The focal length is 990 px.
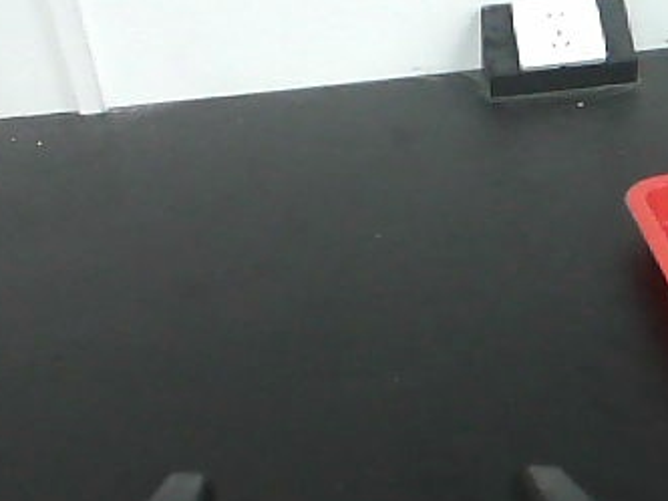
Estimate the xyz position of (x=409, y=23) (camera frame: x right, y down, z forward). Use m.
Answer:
(0.080, -0.240, 1.060)

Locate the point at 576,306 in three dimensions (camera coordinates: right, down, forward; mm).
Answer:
(164, 38, 664)

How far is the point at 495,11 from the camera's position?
1031 mm

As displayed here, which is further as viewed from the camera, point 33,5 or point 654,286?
point 33,5

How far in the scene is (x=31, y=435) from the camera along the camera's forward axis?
62.0cm

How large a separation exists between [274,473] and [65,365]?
0.654 feet

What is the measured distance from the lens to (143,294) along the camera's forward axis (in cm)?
75.3

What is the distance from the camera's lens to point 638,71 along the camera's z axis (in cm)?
101.4

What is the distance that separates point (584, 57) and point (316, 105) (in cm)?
27.4

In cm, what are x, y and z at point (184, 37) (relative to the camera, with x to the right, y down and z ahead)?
(-15.9, -22.7, 107.7)

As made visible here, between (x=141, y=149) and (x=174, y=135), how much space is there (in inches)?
1.54

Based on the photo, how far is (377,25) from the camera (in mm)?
1063

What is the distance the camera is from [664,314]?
2.101ft

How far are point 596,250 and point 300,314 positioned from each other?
0.222 metres

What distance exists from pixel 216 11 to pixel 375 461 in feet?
2.108

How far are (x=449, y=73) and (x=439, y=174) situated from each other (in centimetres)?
24.9

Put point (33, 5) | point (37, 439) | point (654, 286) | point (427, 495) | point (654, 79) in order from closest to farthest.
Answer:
point (427, 495)
point (37, 439)
point (654, 286)
point (654, 79)
point (33, 5)

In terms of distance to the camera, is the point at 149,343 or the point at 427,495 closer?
the point at 427,495

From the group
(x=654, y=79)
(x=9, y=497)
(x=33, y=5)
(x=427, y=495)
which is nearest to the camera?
(x=427, y=495)

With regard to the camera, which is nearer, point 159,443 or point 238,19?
point 159,443

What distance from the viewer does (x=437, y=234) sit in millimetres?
778

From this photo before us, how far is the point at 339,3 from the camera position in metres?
1.053

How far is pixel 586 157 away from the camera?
0.861 m
